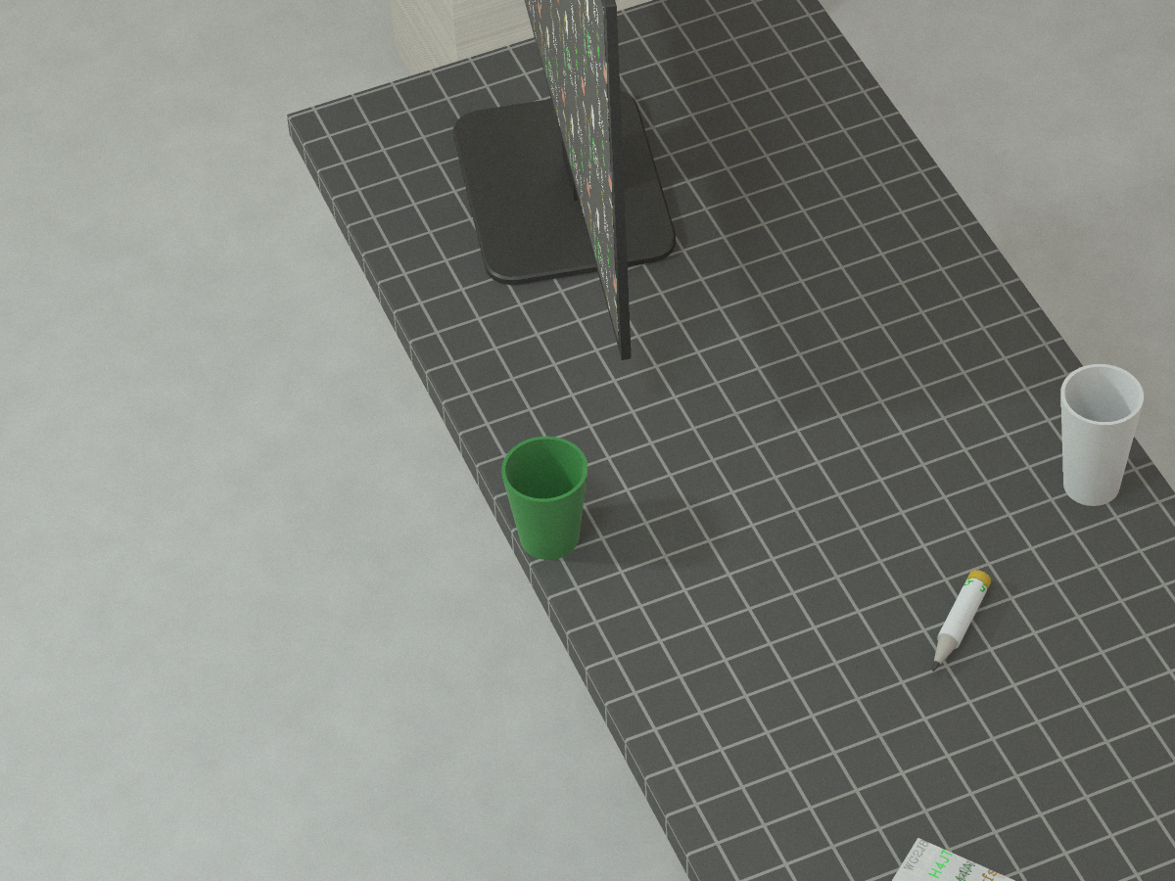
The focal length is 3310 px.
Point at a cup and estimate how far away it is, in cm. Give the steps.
Location: (546, 494)
Endpoints: (544, 437), (544, 559)
Size in the image = 559 - 437 = 122 px
Actual size ≈ 10.0 cm
Depth = focal length × actual size / size in the image = 3310 × 10.0 / 122 = 271.3 cm
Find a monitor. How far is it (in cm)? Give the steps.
Location: (552, 171)
Endpoints: (470, 207), (653, 160)
Size in the image = √((653 - 470)² + (207 - 160)²) = 189 px
Actual size ≈ 17.1 cm
Depth = focal length × actual size / size in the image = 3310 × 17.1 / 189 = 299.5 cm
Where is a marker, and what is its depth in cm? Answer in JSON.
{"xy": [961, 615], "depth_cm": 260.1}
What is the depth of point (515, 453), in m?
2.645
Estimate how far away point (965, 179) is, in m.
3.881
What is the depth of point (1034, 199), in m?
3.855
